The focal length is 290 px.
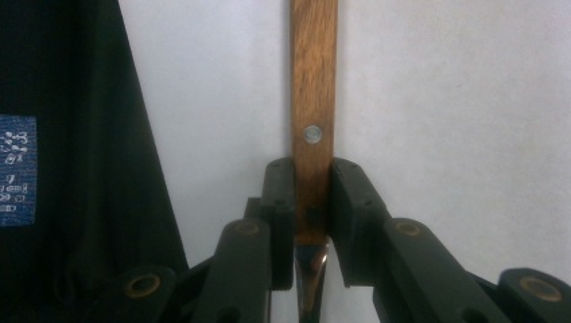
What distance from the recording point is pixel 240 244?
0.203 ft

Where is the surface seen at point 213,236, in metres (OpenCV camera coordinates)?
(-0.028, 0.029, 0.114)

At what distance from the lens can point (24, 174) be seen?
114 mm

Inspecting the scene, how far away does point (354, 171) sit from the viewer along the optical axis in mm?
86

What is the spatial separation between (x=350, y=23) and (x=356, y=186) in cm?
6.4

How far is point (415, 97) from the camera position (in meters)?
0.109

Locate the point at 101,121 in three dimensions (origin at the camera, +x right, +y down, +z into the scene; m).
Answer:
(-0.069, -0.015, 0.110)

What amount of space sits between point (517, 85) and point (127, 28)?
146 millimetres

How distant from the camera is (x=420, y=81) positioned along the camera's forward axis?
0.355ft

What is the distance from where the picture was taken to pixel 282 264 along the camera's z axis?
73 millimetres

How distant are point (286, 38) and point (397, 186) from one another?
0.069m

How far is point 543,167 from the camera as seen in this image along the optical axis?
0.112 metres

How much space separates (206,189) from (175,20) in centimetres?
6.3

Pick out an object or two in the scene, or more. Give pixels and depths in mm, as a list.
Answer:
- white table (437, 101): 109 mm
- wooden-handled utensil (313, 101): 85 mm

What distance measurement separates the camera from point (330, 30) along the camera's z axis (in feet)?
0.273
